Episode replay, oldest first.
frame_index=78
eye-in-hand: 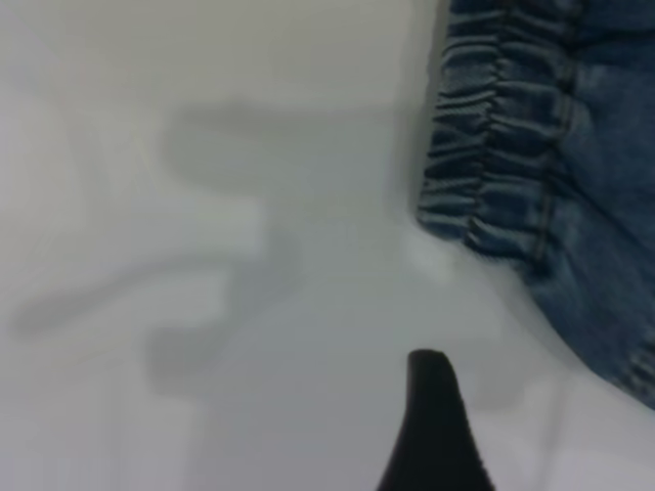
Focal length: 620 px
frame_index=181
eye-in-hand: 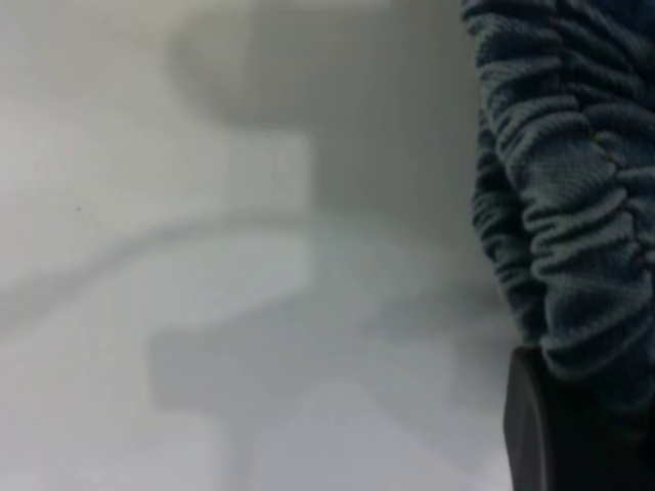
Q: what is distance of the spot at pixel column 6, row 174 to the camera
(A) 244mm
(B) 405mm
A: (A)
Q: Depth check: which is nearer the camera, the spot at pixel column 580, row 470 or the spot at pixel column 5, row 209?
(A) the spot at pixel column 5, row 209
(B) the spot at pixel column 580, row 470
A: (B)
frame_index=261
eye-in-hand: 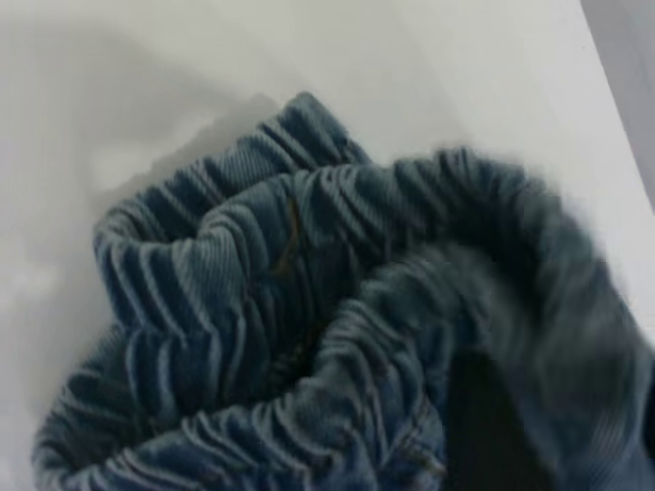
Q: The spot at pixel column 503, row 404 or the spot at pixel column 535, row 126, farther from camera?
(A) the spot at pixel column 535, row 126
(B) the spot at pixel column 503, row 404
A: (A)
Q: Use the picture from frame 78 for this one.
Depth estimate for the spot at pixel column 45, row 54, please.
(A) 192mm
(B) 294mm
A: (B)
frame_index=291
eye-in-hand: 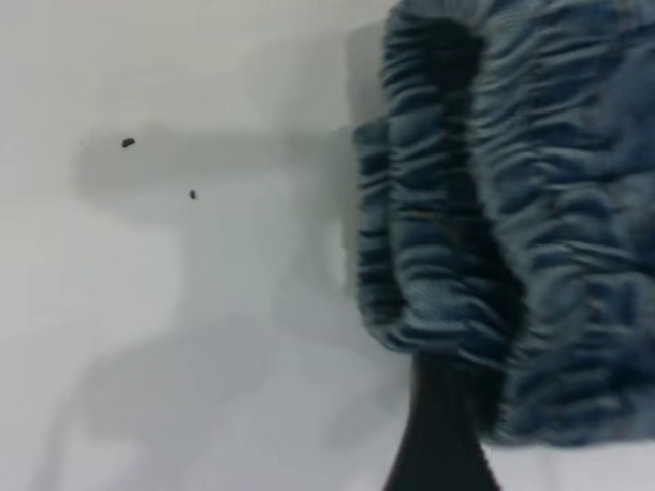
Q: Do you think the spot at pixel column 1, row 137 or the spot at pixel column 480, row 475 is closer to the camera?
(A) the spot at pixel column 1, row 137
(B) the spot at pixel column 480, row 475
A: (B)
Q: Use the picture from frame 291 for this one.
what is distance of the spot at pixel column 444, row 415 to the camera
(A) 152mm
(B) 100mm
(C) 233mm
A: (B)
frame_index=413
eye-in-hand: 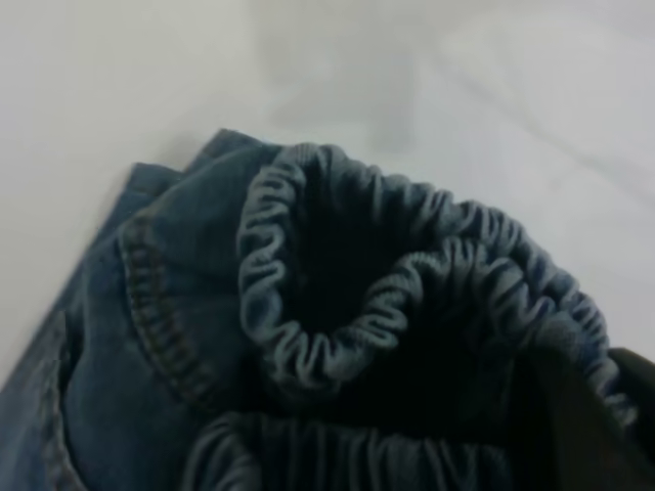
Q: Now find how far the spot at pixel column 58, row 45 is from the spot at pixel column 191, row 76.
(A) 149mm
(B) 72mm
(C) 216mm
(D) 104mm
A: (B)
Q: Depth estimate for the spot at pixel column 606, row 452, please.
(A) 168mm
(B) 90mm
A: (B)
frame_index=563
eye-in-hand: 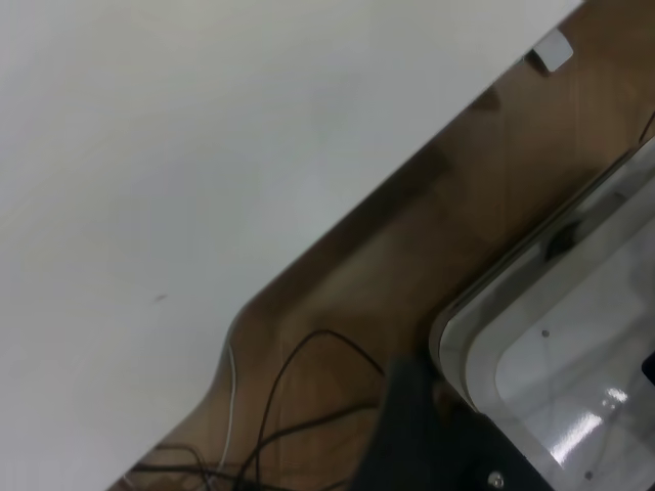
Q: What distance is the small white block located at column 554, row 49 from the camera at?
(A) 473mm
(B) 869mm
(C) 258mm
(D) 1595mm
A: (A)
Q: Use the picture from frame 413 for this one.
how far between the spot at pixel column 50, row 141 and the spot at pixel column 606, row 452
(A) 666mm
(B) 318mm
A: (B)
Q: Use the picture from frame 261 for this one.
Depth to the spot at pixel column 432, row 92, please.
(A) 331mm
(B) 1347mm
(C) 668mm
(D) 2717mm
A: (A)
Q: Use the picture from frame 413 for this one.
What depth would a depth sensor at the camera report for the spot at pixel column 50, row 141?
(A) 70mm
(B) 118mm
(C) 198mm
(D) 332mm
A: (D)
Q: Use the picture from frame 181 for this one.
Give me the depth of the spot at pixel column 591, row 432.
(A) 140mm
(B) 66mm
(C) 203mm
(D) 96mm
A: (D)
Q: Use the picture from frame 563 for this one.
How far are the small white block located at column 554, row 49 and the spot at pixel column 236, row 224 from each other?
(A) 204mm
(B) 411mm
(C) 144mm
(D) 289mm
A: (D)
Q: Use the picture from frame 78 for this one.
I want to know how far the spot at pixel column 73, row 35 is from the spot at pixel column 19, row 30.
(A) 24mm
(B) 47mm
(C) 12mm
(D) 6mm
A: (A)
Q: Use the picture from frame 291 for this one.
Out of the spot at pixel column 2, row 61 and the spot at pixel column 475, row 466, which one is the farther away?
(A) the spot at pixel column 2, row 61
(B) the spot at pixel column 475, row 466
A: (A)
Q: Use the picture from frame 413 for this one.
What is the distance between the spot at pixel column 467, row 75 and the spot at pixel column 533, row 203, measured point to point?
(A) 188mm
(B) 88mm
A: (B)
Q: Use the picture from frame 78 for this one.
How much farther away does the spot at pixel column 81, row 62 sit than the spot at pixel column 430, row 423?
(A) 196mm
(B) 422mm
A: (A)
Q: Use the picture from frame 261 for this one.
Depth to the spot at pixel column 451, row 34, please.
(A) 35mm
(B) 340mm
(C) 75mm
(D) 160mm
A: (B)
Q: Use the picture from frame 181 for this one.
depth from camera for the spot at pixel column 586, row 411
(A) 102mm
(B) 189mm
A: (A)
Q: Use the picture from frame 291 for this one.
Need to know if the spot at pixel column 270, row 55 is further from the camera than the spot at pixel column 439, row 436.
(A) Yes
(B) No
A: (A)
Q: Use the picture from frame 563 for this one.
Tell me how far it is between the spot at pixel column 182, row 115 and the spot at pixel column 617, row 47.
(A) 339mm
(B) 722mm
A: (A)
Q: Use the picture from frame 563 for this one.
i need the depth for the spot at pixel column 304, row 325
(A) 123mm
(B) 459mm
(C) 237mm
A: (B)
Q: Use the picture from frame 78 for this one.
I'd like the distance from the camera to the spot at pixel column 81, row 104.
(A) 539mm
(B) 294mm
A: (B)
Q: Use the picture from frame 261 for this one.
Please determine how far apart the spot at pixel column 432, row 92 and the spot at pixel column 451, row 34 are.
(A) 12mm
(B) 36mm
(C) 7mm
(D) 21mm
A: (B)
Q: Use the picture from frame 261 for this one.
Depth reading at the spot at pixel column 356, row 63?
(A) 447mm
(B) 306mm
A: (B)
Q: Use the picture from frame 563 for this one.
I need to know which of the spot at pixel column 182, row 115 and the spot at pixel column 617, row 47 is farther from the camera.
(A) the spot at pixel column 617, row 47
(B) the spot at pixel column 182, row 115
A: (A)
